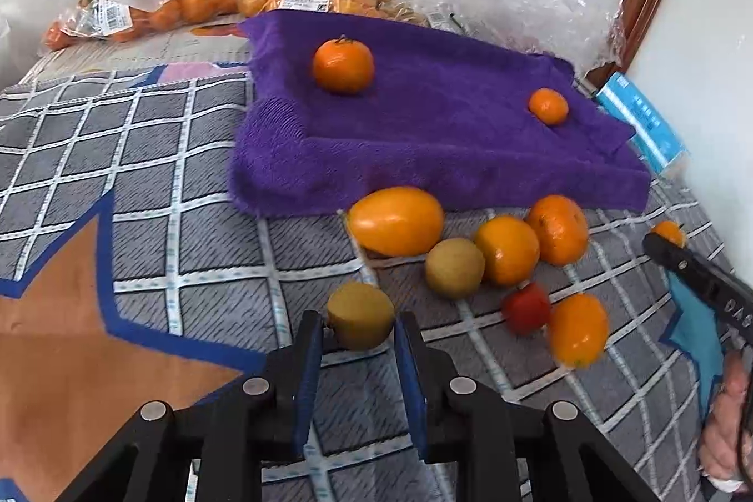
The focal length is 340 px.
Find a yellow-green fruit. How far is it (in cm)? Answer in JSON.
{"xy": [361, 315], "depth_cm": 11.1}
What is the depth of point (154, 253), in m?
0.124
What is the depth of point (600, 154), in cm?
27.1
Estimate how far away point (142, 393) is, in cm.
9.2
